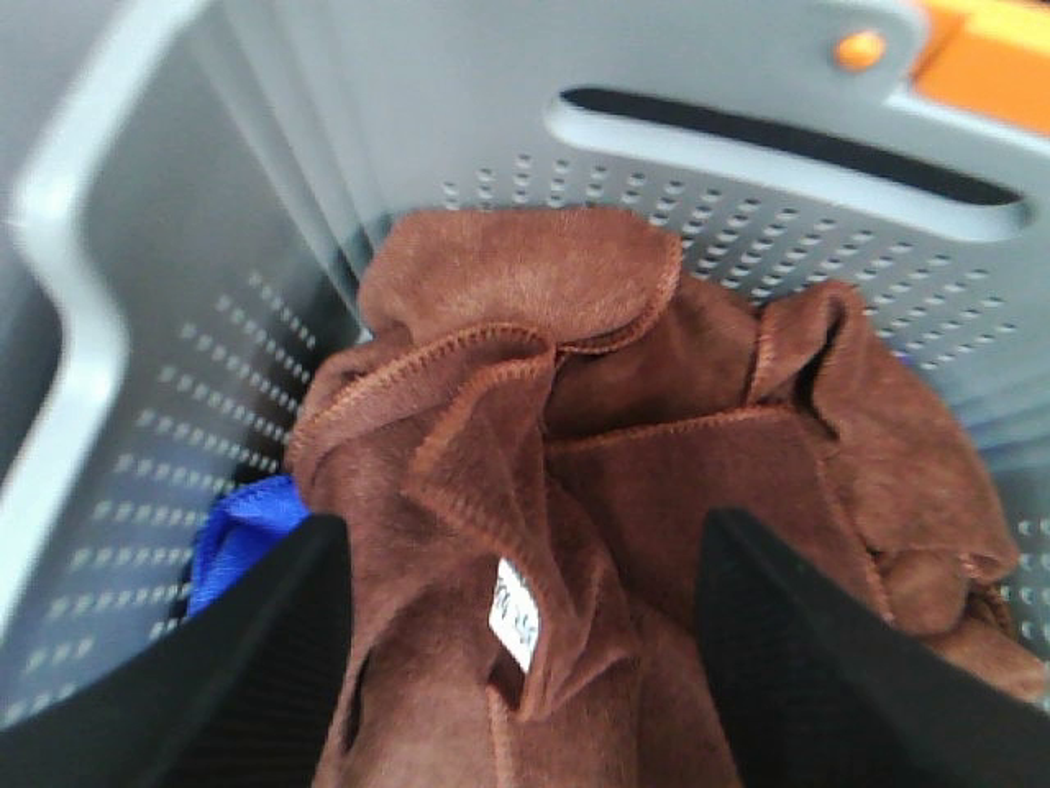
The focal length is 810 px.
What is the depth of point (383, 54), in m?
0.173
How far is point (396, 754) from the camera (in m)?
0.191
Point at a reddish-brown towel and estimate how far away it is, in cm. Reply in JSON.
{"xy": [657, 478], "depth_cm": 24.2}
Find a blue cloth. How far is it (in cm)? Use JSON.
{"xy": [238, 536], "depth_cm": 23.1}
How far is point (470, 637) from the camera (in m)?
0.207
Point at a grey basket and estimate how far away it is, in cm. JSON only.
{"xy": [261, 146], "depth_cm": 18.0}
